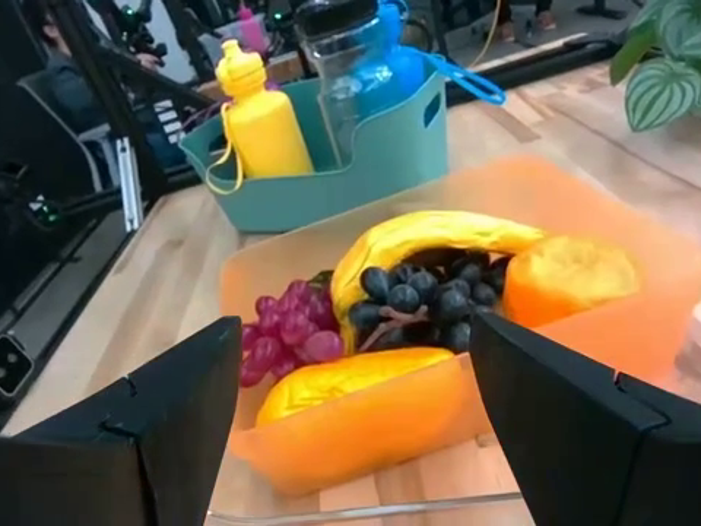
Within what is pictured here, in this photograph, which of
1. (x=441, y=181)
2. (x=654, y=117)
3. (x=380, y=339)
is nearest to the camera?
(x=380, y=339)

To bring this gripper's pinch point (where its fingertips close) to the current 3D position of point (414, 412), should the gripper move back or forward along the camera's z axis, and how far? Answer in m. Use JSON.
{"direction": "forward", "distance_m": 0.121}

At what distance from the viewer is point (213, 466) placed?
0.085 m

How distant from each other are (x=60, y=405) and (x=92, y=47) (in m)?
0.510

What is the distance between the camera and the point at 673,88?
416 millimetres

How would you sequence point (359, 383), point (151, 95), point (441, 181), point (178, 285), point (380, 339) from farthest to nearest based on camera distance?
point (151, 95), point (178, 285), point (441, 181), point (380, 339), point (359, 383)

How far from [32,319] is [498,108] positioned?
9.295 feet

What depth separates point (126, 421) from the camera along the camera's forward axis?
5.9cm

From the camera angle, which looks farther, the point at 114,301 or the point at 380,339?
the point at 114,301

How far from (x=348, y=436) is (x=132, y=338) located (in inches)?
11.43

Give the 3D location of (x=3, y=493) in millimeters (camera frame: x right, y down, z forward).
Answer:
(-27, 18, 35)

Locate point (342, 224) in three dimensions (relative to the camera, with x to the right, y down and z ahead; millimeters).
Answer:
(-7, -30, 372)

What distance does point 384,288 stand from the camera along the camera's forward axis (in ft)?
0.886

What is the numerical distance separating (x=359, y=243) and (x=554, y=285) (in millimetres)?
115

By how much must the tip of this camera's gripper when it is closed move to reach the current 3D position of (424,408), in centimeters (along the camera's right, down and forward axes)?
(3.1, 5.1, 12.1)

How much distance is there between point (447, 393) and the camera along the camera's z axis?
9.05 inches

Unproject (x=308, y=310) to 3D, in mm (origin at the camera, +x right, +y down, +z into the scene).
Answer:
(-27, 30, 301)

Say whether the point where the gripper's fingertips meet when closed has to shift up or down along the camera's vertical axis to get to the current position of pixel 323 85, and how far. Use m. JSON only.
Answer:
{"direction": "up", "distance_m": 0.177}

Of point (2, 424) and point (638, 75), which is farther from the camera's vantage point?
point (638, 75)

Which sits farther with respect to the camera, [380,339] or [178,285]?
[178,285]

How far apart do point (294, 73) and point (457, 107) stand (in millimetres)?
1090

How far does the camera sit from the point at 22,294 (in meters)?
2.845

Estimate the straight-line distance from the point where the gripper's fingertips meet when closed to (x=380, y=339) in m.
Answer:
0.162

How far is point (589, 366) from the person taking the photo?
80mm

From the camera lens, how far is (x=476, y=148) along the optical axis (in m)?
0.576

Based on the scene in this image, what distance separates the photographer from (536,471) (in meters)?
0.083

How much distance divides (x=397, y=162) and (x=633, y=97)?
21.9 cm
